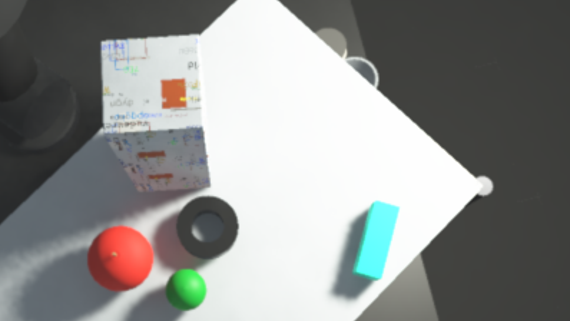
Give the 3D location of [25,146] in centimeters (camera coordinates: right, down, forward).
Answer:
(-42.2, -2.3, 109.5)

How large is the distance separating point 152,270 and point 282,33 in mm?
283

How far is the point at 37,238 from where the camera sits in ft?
2.205

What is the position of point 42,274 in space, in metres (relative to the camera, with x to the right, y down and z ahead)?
(-0.241, 0.113, 0.663)

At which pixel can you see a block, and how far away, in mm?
(375, 240), 673 mm

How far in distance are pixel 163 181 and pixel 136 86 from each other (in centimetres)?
16.3

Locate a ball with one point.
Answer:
(185, 290)

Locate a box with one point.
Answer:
[156,111]

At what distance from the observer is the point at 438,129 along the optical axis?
6.132ft

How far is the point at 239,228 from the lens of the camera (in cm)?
69.1

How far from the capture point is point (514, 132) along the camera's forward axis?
6.175ft

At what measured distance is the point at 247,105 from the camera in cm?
72.4

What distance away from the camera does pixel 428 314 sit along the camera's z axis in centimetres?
111.2

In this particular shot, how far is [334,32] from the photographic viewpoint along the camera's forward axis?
111.8 cm

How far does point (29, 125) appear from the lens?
1.000 m
